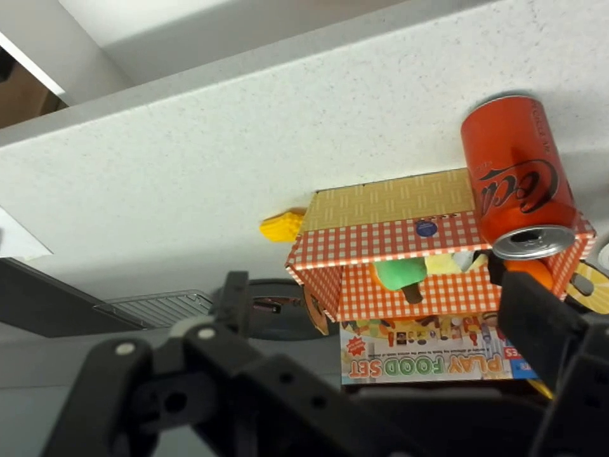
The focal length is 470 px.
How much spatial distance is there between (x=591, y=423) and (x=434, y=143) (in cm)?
37.9

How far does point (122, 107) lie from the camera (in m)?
0.410

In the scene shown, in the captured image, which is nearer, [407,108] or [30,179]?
[407,108]

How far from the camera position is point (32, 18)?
455 millimetres

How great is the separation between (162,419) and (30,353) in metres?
1.251

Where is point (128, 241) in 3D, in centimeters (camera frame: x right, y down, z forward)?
(-24.3, 1.8, 63.1)

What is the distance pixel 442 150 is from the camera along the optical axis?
1.465 feet

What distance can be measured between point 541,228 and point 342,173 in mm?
204

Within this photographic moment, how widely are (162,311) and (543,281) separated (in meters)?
0.653

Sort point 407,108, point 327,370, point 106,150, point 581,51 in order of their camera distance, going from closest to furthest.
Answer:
point 581,51 → point 407,108 → point 106,150 → point 327,370

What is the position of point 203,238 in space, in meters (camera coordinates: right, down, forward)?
(-0.135, 0.013, 0.618)

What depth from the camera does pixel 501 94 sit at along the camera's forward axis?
0.381 metres

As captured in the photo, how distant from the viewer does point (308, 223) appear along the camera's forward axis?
0.479 meters

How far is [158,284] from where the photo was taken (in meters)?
0.772

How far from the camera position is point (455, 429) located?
8.9 cm

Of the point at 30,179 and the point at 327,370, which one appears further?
the point at 327,370

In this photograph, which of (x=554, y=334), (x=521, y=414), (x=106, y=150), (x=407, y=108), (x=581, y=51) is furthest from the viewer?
(x=106, y=150)

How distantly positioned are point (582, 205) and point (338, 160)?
28.6 centimetres

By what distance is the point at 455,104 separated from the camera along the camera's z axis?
392mm

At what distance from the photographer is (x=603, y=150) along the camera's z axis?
0.444 meters

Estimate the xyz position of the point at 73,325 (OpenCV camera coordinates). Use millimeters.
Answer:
(-502, 212, 987)

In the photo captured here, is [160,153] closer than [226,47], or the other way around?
[160,153]

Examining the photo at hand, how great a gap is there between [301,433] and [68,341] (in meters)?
1.210
